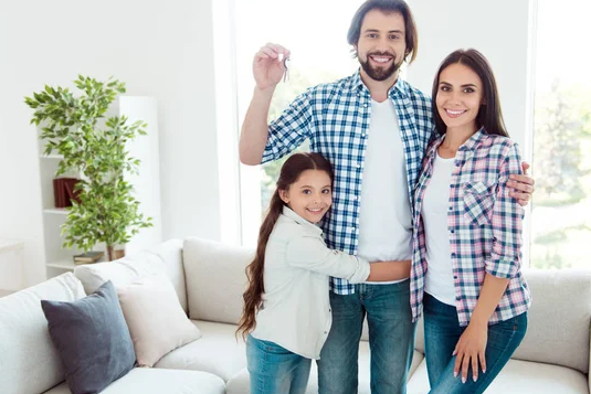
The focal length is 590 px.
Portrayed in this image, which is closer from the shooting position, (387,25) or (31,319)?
(387,25)

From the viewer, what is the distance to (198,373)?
95.1 inches

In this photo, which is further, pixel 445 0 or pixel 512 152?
pixel 445 0

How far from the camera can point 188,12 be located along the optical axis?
151 inches

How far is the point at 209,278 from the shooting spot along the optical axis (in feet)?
10.0

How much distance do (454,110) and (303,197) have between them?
0.49 meters

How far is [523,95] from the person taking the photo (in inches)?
119

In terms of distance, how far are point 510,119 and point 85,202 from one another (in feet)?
8.15

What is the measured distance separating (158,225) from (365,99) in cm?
265

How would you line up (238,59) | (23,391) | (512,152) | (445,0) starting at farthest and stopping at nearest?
(238,59) → (445,0) → (23,391) → (512,152)

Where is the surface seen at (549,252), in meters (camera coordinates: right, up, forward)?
(1.44, -0.31, 3.30)

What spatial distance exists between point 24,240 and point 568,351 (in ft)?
13.3

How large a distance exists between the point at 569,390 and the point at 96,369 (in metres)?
1.80

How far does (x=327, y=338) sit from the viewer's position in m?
1.75

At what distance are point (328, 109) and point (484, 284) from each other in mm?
664

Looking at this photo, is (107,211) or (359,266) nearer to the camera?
(359,266)

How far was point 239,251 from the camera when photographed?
3076 millimetres

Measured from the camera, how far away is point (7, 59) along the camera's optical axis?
459 centimetres

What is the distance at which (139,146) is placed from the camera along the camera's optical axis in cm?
384

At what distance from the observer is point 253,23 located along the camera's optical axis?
396cm

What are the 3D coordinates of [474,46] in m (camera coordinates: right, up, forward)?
(0.94, 0.79, 3.08)

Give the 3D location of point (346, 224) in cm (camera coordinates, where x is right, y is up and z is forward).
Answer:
(15, -8, 171)

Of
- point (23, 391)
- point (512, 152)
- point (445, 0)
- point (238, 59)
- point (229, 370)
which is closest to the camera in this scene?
point (512, 152)
